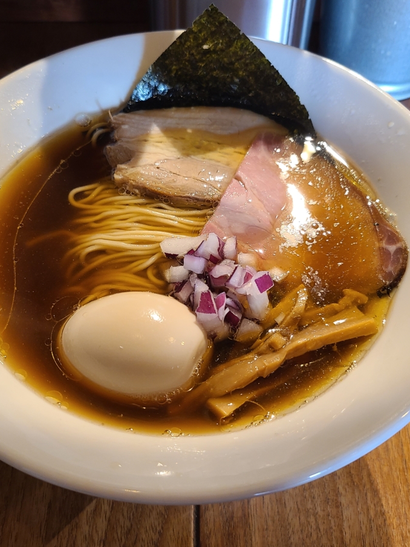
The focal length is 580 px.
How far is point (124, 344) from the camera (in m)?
0.210
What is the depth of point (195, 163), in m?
0.278
